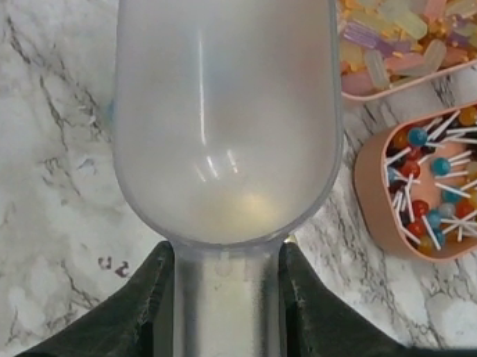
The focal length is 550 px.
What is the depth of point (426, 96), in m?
0.440
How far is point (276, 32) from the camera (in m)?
0.142
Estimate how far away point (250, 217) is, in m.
0.128
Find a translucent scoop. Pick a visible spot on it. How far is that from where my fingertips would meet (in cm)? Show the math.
Where the fingertips would meet: at (236, 255), depth: about 14.9 cm
Translucent scoop: at (228, 79), depth: about 13.8 cm
Ahead = object depth - fingertip depth = 13.8 - 14.9 = -1.1 cm
Right of the fingertips: about -0.2 cm
Down from the fingertips: about -4.6 cm
Distance = sqrt(ahead^2 + right^2 + down^2) = sqrt((-1.1)^2 + (-0.2)^2 + (-4.6)^2) = 4.7 cm
